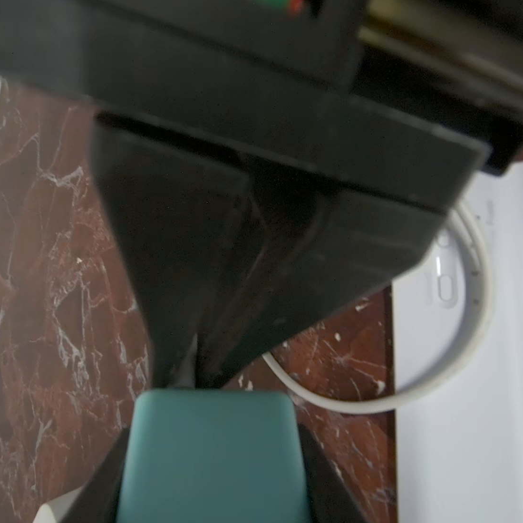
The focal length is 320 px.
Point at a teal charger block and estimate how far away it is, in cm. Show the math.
Pixel: (213, 470)
Edges: (124, 467), (304, 467)
Apparent span = 304 - 124 = 180 px
Real span: about 4.0 cm
Depth = focal length * real span / apparent span = 320 * 4.0 / 180 = 7.1 cm
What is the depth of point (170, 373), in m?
0.08
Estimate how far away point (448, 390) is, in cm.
9.9
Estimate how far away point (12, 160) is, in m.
0.36
